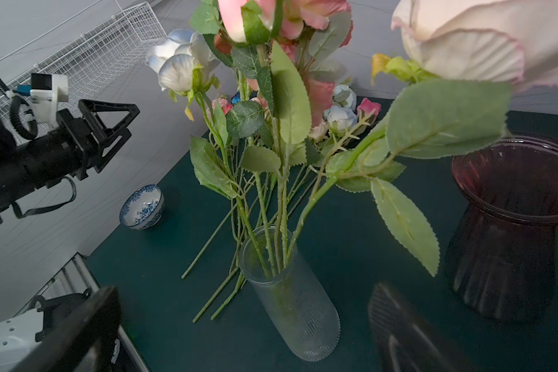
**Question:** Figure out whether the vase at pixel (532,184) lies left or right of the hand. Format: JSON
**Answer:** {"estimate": "right"}

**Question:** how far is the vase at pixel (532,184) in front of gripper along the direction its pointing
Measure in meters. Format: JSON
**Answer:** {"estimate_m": 0.169}

